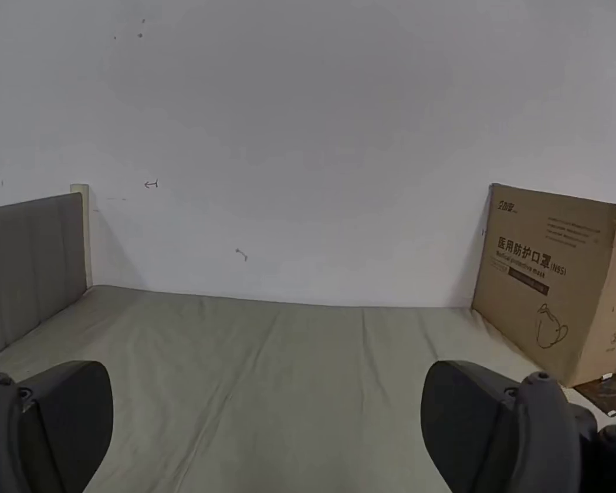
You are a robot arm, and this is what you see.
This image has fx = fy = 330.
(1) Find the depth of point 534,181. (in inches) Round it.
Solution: 47
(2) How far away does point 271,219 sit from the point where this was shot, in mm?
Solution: 1118
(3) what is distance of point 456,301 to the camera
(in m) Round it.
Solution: 1.27
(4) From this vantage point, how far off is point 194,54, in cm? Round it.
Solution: 96
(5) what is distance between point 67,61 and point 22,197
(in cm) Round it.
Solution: 58
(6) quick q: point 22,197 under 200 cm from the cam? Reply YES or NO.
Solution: YES.
